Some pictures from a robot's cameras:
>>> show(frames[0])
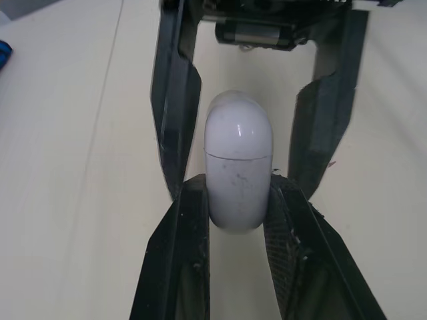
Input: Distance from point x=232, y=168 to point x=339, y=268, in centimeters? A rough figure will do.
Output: 4 cm
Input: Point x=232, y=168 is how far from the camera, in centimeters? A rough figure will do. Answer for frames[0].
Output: 7 cm
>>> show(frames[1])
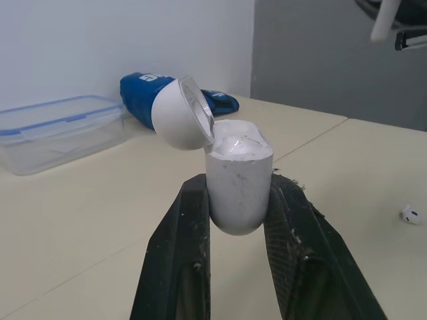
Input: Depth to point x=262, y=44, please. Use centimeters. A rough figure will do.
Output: 89 cm
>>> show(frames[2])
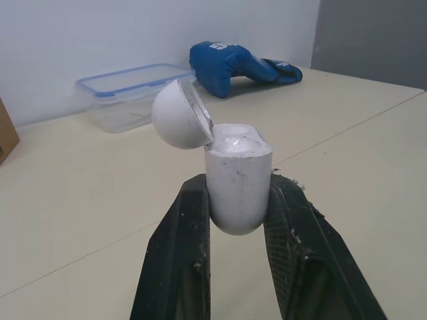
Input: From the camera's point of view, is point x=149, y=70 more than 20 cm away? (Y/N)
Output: Y
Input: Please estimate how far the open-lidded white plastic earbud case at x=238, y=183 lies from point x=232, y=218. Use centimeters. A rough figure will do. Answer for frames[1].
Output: 1 cm
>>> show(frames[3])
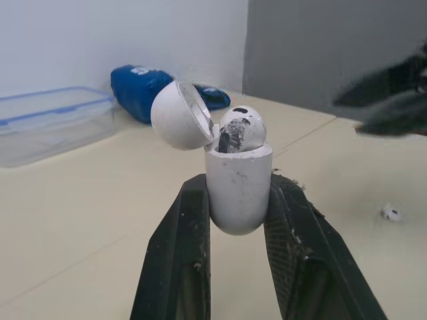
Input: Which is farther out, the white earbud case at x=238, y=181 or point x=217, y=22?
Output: Point x=217, y=22
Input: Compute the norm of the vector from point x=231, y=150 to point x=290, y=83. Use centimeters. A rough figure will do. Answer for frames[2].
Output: 66 cm
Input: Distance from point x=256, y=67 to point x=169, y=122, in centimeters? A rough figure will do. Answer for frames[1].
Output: 94 cm
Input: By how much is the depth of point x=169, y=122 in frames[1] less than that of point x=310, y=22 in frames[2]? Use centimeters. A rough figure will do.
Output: 77 cm
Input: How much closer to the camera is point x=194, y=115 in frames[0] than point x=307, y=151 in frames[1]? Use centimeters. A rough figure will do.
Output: 37 cm
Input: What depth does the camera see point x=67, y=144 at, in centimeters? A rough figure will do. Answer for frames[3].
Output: 45 cm
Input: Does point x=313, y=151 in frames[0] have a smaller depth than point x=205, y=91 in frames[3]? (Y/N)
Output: Y
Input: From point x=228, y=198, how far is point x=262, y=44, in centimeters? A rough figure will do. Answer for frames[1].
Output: 93 cm
